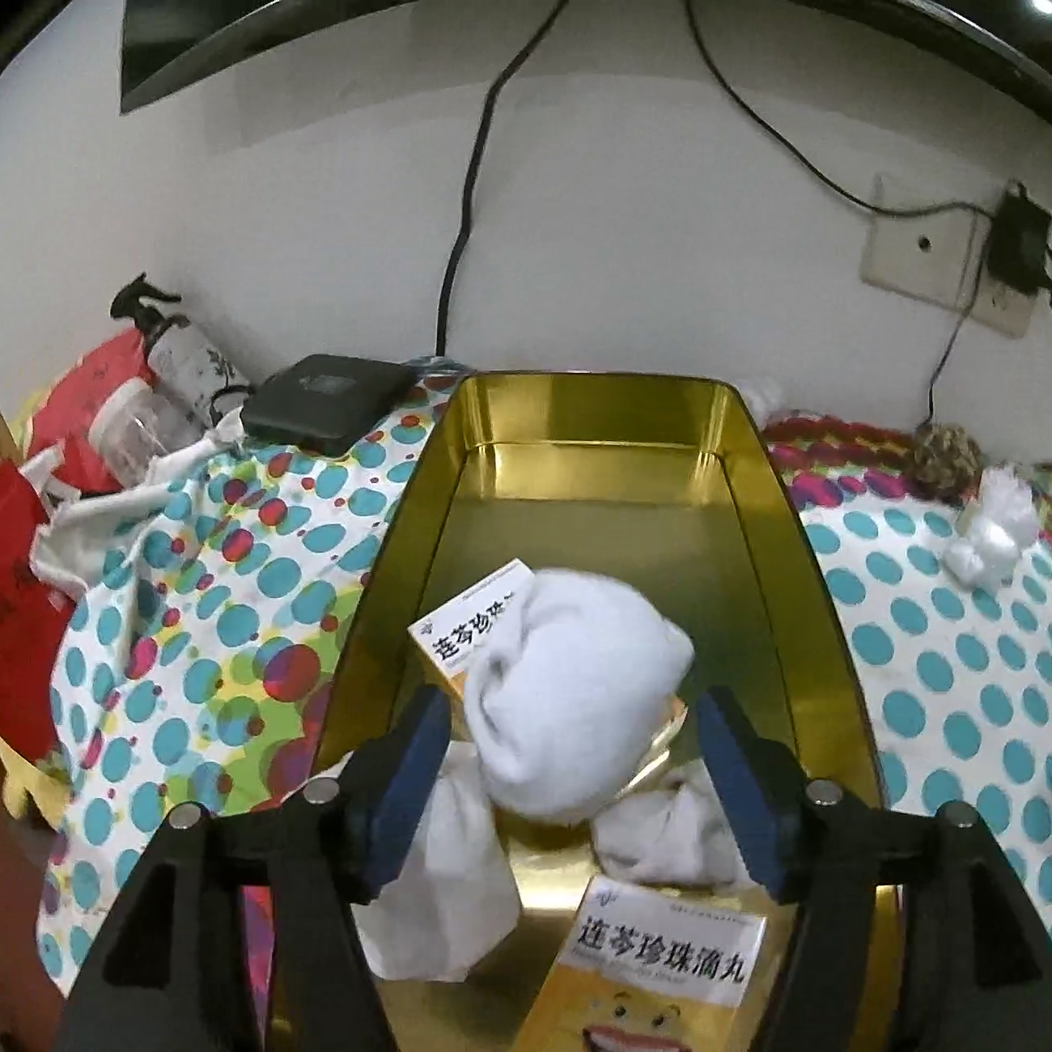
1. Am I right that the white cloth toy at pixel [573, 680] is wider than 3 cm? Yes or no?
yes
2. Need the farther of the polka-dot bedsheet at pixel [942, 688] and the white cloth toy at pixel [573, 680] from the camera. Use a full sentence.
Looking at the polka-dot bedsheet at pixel [942, 688] and the white cloth toy at pixel [573, 680], the one further back is the polka-dot bedsheet.
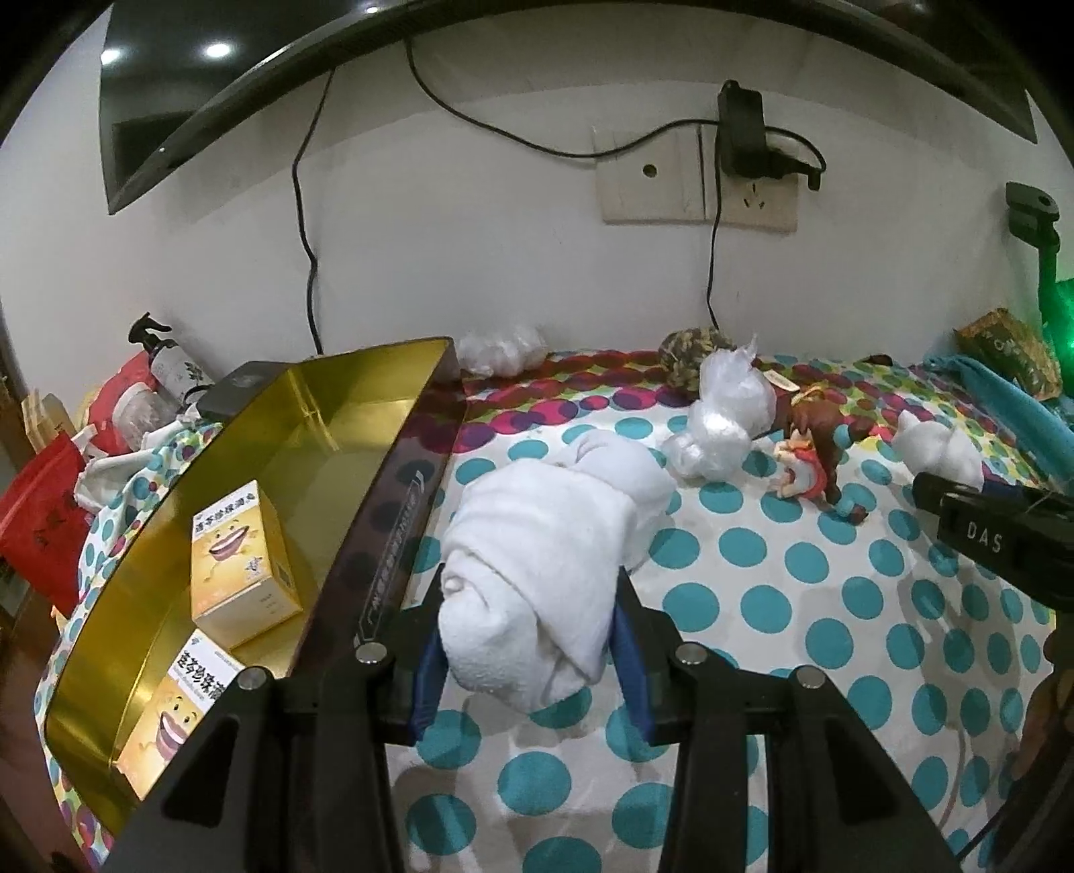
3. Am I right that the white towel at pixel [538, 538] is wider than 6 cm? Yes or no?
no
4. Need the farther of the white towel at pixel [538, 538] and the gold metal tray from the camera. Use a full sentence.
Looking at the white towel at pixel [538, 538] and the gold metal tray, the one further back is the gold metal tray.
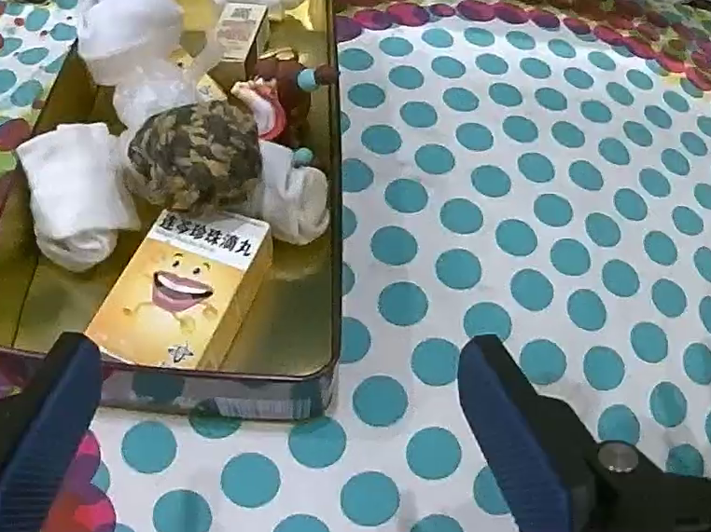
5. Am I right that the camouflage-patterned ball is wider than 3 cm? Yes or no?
yes
